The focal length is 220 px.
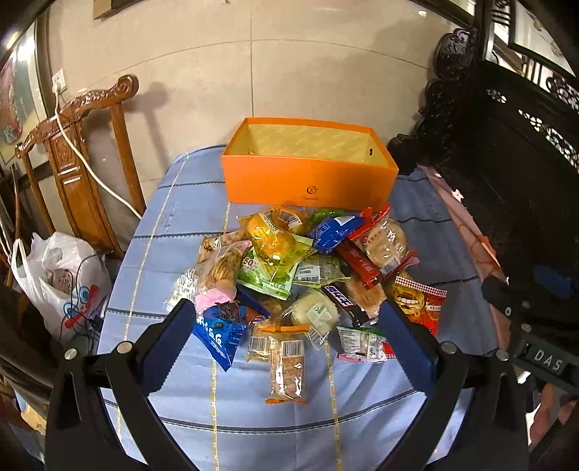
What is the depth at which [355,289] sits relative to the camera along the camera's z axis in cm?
30.8

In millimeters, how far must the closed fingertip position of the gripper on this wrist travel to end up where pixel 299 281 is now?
169

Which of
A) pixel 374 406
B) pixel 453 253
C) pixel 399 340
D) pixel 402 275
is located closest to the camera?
pixel 399 340

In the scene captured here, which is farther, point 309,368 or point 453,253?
point 453,253

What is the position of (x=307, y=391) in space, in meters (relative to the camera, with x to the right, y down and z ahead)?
(0.025, 0.197, 0.238)

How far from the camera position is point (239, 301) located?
270 mm

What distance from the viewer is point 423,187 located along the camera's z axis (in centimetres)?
53.5

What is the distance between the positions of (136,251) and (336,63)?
2.055 feet

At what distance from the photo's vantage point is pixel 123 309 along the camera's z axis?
0.291 meters

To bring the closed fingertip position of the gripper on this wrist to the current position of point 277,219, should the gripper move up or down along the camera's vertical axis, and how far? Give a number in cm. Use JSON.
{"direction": "up", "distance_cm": 6.2}

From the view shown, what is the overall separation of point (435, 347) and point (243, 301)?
0.802ft

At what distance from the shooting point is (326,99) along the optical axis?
1.641 ft

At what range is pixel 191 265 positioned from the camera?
362 mm

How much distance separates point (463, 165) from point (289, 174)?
1.604ft

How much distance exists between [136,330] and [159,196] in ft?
1.091

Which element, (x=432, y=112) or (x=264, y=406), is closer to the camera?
(x=264, y=406)

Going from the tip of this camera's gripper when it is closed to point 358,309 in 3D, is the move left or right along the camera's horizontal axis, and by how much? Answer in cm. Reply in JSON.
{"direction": "right", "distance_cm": 9.3}

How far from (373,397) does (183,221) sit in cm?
46.0

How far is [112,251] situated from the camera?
594 millimetres

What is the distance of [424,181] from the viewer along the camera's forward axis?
1.829 feet

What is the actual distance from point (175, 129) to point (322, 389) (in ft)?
2.264

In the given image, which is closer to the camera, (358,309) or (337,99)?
(358,309)

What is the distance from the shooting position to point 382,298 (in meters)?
0.290

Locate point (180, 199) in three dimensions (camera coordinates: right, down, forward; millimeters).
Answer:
(-250, -91, 469)

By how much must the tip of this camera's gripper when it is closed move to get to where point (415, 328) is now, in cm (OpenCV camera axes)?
(5.2, 0.1, -5.6)

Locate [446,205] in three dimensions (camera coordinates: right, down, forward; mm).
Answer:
(432, -89, 495)

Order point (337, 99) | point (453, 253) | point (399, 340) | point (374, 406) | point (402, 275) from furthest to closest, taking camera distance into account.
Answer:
point (337, 99)
point (453, 253)
point (402, 275)
point (374, 406)
point (399, 340)
